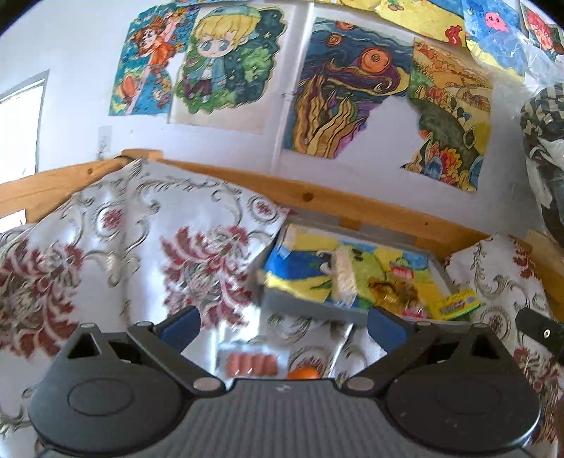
[INFO] direct distance the spot at pixel <277, 71>–the spot at pixel <313, 263> (millimeters): 457
[INFO] the spot at pixel <304, 243> distance from viewpoint (millimeters): 534
[INFO] distance between the spot at pixel <369, 99> and the spot at pixel <284, 127> (millimeters): 215
[INFO] the spot at pixel <277, 71> z distance from camera (millimeters): 526
[INFO] the spot at pixel <369, 99> depth (millimeters): 528
[INFO] d(the spot at pixel <290, 301>, the spot at pixel <230, 273>) (millimeters): 97
[INFO] range to the spot at pixel <230, 273> (millimeters): 375
[INFO] farther item, the spot at pixel <290, 301> vs the spot at pixel <313, 263>: spot at pixel <313, 263>
